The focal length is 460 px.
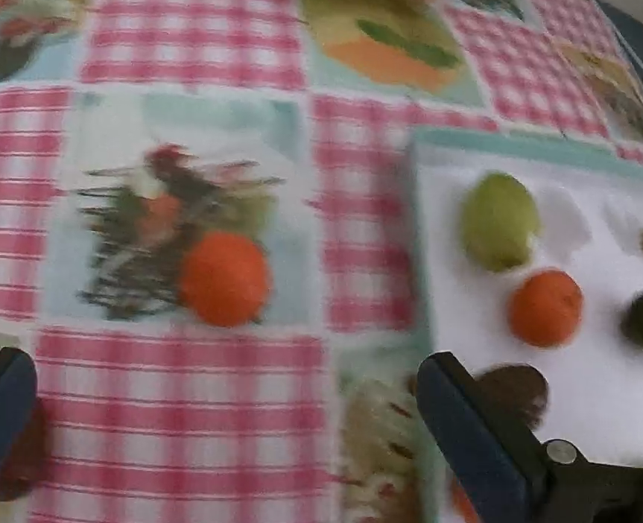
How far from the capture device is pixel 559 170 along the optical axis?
9.87 inches

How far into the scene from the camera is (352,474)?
0.18 m

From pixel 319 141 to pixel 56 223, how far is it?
0.13 m

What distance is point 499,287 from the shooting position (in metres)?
0.22

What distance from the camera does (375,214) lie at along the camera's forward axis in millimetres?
220

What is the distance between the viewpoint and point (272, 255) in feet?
0.65

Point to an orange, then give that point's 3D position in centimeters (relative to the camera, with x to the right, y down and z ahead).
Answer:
[226,279], at (-3.3, 0.6, 16.0)

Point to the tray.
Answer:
(426,214)

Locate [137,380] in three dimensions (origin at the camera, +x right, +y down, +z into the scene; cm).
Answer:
(-7.0, 4.8, 16.6)

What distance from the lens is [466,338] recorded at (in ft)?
0.68

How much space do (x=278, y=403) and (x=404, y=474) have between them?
0.07m

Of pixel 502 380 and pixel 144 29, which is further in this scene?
pixel 144 29

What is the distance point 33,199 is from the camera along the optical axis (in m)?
0.17

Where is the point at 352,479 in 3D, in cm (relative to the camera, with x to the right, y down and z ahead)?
(1.7, 9.1, 17.7)

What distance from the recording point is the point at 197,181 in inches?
7.88

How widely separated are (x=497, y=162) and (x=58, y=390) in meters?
0.24

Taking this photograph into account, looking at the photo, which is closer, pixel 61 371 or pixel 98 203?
pixel 61 371

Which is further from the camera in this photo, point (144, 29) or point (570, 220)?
point (570, 220)

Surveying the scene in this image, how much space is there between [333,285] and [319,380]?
0.04m
